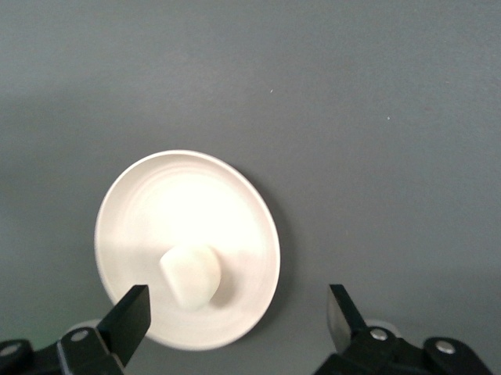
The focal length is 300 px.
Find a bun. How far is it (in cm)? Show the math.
Location: (189, 277)
Edge pixels: (180, 245), (209, 301)
Apparent span = √((209 − 180)² + (301 − 245)²) = 63 px
True span ≈ 6.1 cm
Distance from the camera = focal length × true span ÷ apparent span = 300 × 6.1 ÷ 63 = 29.0 cm
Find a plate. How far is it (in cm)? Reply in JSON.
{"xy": [235, 195], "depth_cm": 29.6}
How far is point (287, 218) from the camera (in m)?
0.289
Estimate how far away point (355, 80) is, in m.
0.265
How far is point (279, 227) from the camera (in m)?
0.292
